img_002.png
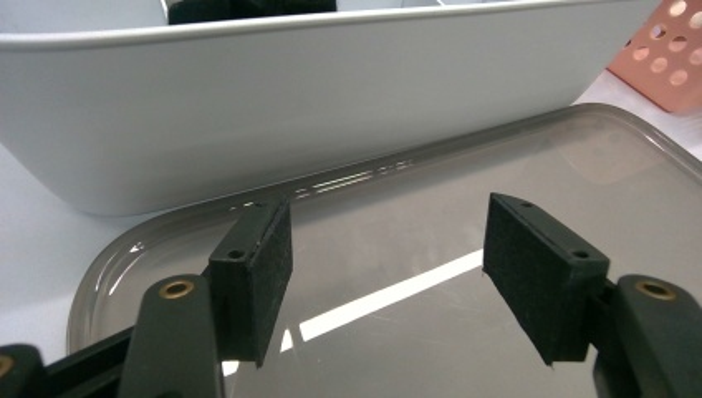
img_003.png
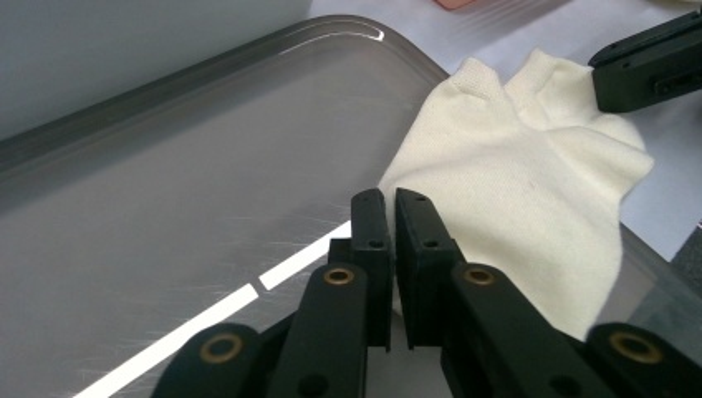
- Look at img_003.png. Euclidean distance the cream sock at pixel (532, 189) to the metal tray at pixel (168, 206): 11 cm.
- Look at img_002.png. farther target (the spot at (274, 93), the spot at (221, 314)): The spot at (274, 93).
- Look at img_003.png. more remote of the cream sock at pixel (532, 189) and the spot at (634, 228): The spot at (634, 228).
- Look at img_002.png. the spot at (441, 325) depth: 13 cm.
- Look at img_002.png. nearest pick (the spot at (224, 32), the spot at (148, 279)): The spot at (224, 32).
